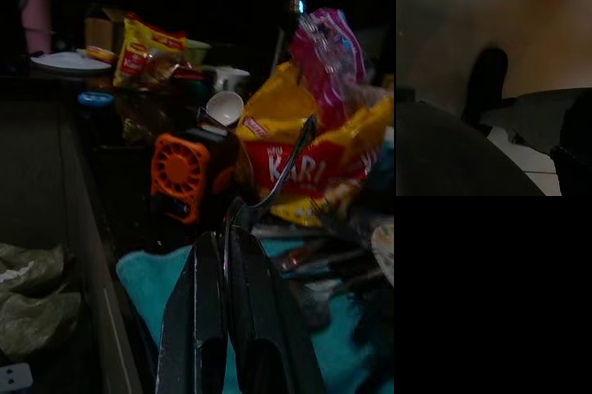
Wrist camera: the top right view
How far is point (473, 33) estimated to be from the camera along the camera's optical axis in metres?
0.62

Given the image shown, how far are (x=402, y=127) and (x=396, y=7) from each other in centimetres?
40.7

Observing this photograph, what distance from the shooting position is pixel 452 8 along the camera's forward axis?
58.8 centimetres

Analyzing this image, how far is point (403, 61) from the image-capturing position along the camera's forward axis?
0.57m

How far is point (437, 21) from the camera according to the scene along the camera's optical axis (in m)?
0.58

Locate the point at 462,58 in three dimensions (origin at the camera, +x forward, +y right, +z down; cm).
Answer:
(61.8, -5.9, -7.3)

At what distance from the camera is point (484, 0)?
0.61 metres

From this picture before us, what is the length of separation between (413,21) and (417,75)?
9.5 cm

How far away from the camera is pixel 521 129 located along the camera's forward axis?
479mm

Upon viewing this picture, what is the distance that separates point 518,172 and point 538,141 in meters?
0.28

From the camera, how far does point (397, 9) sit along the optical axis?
0.54 metres

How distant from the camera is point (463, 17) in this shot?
601 millimetres

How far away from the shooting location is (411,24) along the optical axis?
560mm

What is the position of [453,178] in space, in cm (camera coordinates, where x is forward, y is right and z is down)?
(13.8, -1.7, 3.4)

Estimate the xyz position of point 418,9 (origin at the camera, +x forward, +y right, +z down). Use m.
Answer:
(0.560, -0.130, -0.154)
